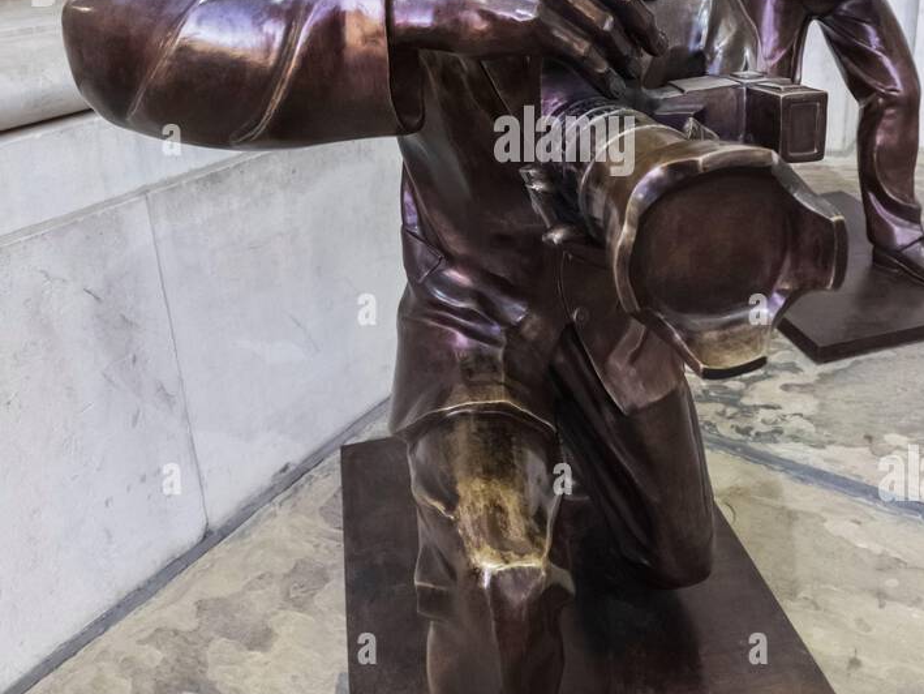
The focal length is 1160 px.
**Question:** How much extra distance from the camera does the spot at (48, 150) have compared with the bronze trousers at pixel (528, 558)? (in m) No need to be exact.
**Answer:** Approx. 0.5 meters.

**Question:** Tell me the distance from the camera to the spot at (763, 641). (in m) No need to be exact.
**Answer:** Approx. 1.5 meters.

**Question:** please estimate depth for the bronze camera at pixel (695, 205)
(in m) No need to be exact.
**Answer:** Approx. 0.8 meters.

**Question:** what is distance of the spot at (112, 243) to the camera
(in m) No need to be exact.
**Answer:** Approx. 1.7 meters.

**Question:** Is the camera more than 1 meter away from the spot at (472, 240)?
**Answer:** Yes.

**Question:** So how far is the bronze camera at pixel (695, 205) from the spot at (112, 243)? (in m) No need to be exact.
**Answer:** Approx. 1.1 meters.

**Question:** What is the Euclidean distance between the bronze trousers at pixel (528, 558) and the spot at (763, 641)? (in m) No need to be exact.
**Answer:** Approx. 0.5 meters.

